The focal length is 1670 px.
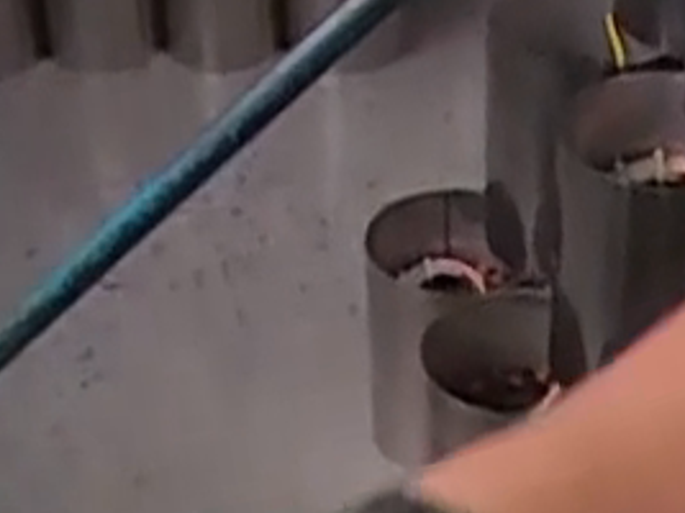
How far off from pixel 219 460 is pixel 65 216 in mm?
329

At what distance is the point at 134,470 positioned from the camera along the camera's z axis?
1.231 meters

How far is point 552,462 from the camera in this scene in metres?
0.347

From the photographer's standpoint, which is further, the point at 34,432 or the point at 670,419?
the point at 34,432

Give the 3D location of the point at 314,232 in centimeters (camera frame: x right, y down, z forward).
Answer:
(-2.4, -2.1, 144.0)

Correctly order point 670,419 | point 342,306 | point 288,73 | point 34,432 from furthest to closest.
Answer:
point 342,306, point 34,432, point 288,73, point 670,419

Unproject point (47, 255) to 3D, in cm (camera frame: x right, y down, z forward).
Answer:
(-26.3, -0.1, 148.3)

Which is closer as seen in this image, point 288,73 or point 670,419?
point 670,419

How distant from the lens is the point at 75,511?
3.978 ft

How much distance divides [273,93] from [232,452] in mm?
821

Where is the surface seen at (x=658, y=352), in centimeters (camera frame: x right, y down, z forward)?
(7.4, 2.3, 39.7)

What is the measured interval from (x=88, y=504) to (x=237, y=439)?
128 mm

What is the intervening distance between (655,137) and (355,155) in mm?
540

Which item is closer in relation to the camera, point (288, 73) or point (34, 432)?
point (288, 73)

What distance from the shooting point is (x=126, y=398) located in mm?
1258

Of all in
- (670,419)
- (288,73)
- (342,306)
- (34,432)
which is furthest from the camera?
(342,306)

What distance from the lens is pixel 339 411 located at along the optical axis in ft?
4.288

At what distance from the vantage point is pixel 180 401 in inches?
50.15

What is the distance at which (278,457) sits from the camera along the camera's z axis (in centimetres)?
128.6

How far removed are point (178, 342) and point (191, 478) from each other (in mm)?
111

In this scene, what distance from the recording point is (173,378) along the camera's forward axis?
128.1cm

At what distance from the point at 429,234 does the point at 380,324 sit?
3.90 inches

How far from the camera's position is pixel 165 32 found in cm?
178.2
